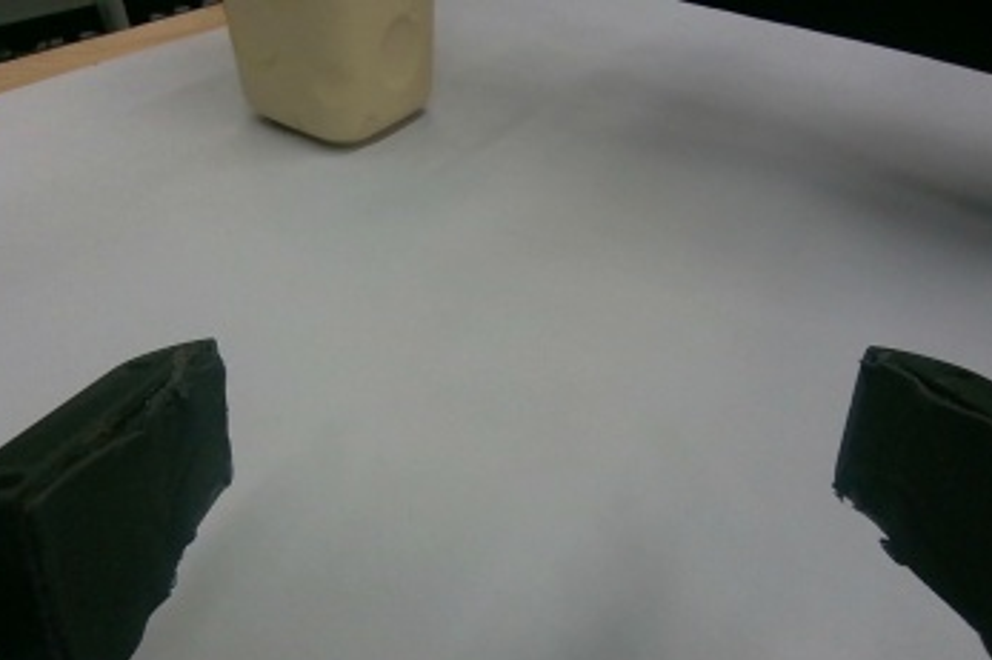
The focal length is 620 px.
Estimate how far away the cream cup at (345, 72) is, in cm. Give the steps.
Real size ≈ 9.5 cm
Edges: (241, 72), (430, 72)
Size in pixels = 430 − 241 = 189 px
Depth = focal length × real size / size in pixels = 620 × 9.5 / 189 = 31.2 cm
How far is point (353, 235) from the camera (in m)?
0.264
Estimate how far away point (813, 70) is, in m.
0.438
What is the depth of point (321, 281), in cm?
24.2
